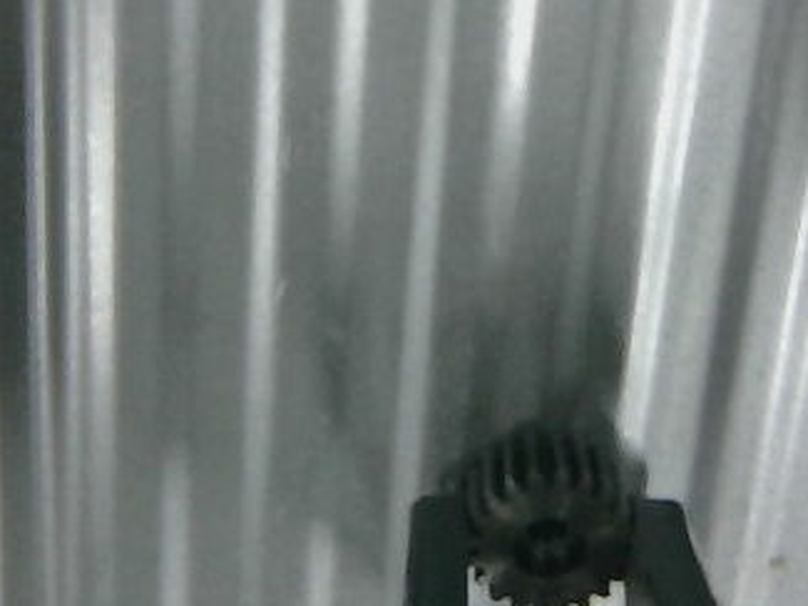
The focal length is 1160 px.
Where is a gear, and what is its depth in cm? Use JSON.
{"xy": [545, 497], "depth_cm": 14.6}
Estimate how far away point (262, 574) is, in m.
0.161
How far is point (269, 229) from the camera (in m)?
0.147
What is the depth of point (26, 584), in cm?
16.0
